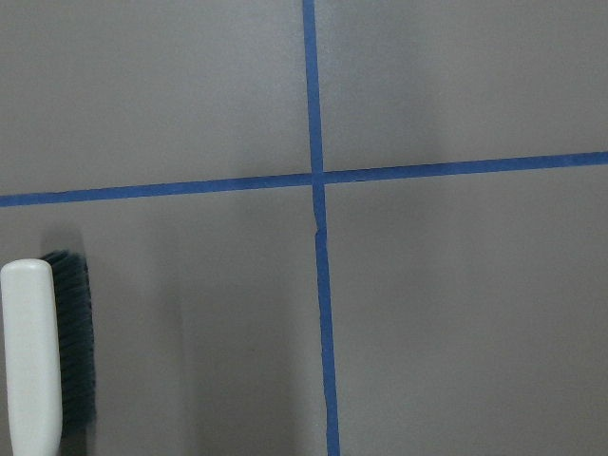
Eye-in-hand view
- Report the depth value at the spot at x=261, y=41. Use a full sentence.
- The spot at x=261, y=41 is at a depth of 37.5 cm.
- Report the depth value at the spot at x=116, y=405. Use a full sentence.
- The spot at x=116, y=405 is at a depth of 36.9 cm.
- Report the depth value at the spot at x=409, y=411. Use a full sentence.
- The spot at x=409, y=411 is at a depth of 35.0 cm.
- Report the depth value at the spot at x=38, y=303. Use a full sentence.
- The spot at x=38, y=303 is at a depth of 32.2 cm.
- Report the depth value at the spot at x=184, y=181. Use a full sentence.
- The spot at x=184, y=181 is at a depth of 37.4 cm.
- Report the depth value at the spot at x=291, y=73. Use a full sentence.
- The spot at x=291, y=73 is at a depth of 37.1 cm.
